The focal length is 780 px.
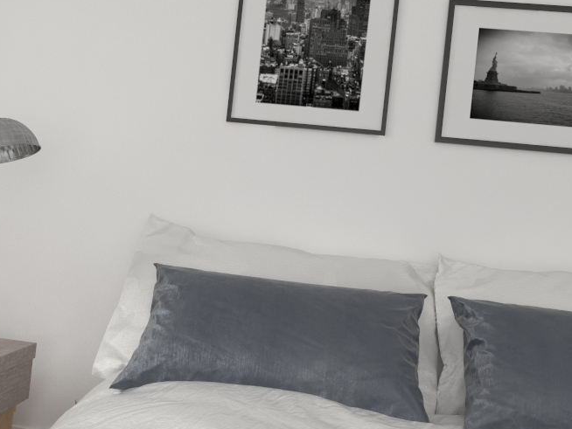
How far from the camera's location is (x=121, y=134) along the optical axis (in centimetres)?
272

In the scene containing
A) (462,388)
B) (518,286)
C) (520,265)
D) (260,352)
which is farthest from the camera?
(520,265)

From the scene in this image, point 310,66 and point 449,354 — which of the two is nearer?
point 449,354

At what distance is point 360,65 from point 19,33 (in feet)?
4.02

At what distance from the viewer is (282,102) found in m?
2.69

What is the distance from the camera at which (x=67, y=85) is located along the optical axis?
2.73m

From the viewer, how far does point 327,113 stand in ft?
8.79

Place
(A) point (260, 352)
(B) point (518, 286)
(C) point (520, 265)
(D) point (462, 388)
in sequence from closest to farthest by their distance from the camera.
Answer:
(A) point (260, 352) < (D) point (462, 388) < (B) point (518, 286) < (C) point (520, 265)

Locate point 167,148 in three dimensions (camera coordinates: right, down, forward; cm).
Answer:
(-42, -23, 271)

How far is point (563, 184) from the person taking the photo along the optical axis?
8.67ft

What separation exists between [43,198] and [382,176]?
120cm

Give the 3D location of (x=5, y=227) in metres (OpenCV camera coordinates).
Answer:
(-1.01, 0.05, 2.73)

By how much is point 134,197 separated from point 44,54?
615 mm

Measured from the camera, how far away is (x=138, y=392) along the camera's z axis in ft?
6.44

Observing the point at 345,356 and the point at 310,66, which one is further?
the point at 310,66

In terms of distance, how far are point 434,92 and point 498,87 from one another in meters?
0.21

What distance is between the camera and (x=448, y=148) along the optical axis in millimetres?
2663

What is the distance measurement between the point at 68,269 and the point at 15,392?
51cm

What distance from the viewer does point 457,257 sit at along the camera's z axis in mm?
2654

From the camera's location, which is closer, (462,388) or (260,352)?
(260,352)

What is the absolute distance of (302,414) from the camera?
185cm

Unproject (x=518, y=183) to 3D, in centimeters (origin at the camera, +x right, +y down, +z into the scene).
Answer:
(77, -10, 265)

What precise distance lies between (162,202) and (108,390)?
846 millimetres
